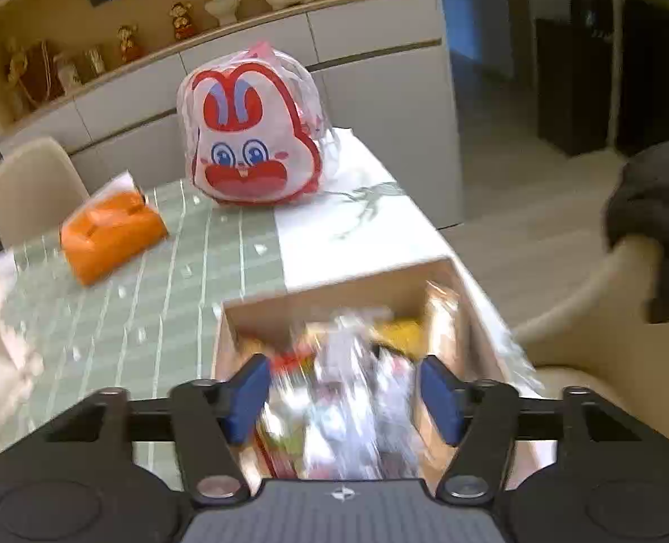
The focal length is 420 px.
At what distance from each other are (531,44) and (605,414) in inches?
123.32

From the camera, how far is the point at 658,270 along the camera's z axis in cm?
40.5

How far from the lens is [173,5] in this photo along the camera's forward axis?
49.63 inches

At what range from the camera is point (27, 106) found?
51.54 inches

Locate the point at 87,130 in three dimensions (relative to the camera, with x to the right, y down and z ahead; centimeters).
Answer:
(-89.0, -50.2, 125.9)

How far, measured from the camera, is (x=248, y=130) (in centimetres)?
51.0

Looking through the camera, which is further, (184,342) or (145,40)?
(145,40)

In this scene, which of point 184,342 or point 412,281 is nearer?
point 412,281

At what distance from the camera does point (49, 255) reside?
0.656 meters

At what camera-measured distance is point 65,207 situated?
4.039 feet

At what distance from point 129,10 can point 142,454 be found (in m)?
1.600

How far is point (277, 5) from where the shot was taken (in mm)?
1240

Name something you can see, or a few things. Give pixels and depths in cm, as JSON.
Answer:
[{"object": "blurred snacks", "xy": [338, 390], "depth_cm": 26.0}]

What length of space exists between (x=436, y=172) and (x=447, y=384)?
1541 mm

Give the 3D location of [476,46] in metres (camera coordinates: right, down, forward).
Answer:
(1.190, -1.898, 3.043)

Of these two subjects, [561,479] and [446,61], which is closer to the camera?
[561,479]

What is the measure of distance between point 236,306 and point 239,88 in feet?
0.982

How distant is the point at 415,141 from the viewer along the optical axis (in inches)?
57.41
